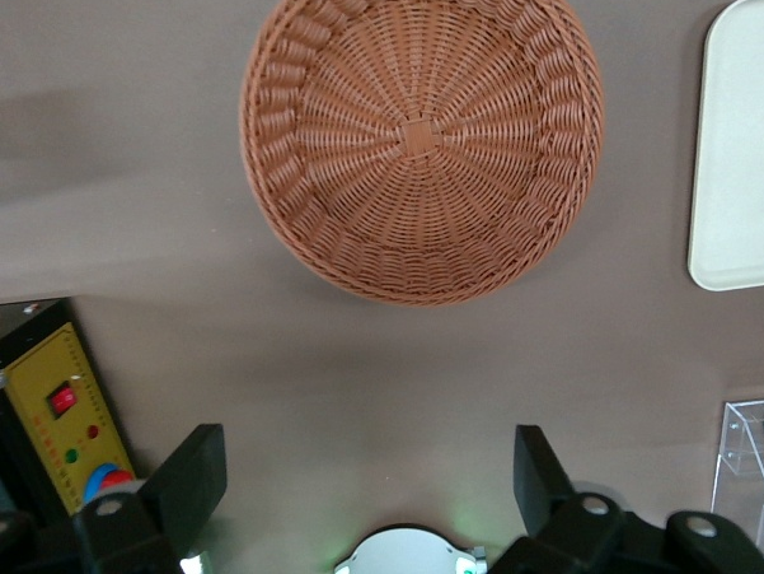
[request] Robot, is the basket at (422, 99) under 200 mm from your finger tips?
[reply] No
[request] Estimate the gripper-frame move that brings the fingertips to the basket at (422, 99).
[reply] Right 24 mm / up 157 mm / forward 288 mm
